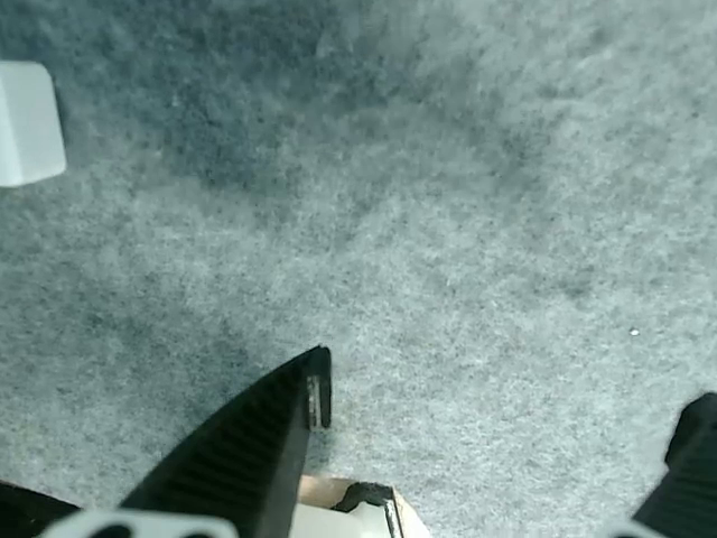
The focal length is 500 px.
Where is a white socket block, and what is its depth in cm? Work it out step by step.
Location: (30, 131)
Edges: (33, 63), (33, 182)
Size in pixels = 182 - 63 = 119 px
True size ≈ 3.1 cm
Depth = focal length · true size / size in pixels = 500 · 3.1 / 119 = 13.0 cm
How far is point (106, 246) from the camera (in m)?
0.156
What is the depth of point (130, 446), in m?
0.185
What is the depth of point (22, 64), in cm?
13.1
